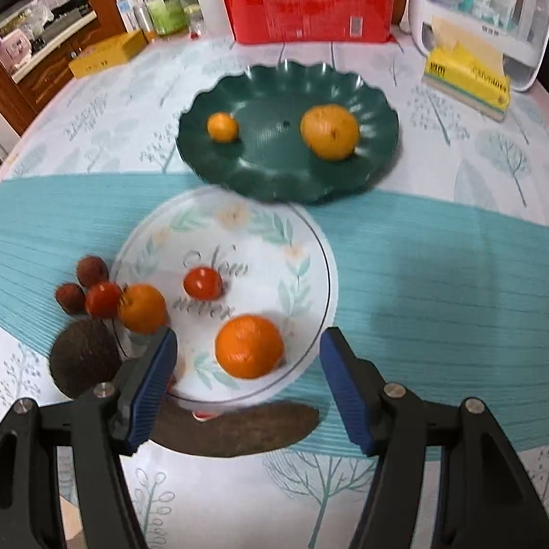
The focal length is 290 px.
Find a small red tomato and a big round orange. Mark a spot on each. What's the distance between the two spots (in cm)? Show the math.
Small red tomato: at (202, 282), depth ~ 21.5 cm
Big round orange: at (249, 347), depth ~ 17.5 cm
Difference in the image plane ~ 5.0 cm
Depth difference = 21.5 - 17.5 = 4.0 cm
Total distance = sqrt(difference in the image plane**2 + depth difference**2) = sqrt(5.0**2 + 4.0**2) = 6.4 cm
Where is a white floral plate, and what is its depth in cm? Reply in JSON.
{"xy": [309, 232], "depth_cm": 24.1}
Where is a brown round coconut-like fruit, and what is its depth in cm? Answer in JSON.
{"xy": [84, 364], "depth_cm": 17.1}
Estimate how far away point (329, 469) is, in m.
0.159
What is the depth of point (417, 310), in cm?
19.6
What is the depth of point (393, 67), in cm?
34.1
